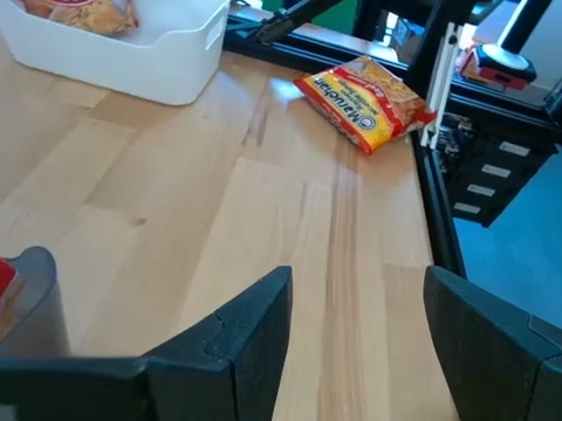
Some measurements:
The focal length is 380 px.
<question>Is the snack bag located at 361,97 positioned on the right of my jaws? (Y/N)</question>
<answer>Y</answer>
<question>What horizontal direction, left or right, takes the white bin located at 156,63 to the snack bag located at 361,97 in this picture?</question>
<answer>right</answer>
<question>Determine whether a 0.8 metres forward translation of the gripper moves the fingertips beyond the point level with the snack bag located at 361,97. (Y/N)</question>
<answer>Y</answer>
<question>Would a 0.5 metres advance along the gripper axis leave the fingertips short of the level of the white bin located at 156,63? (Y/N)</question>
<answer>N</answer>
